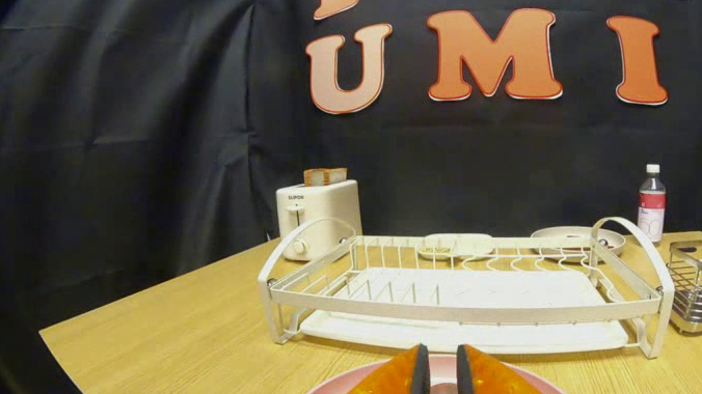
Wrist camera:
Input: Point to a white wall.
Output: No white wall in view, so I can't say.
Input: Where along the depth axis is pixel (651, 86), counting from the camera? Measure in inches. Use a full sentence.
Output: Measured from the camera, pixel (651, 86) is 21.9 inches away.
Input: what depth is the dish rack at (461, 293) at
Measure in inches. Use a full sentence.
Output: From the viewpoint of this photo, the dish rack at (461, 293) is 15.9 inches away.
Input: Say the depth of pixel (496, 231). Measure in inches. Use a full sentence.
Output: Pixel (496, 231) is at a depth of 30.9 inches.
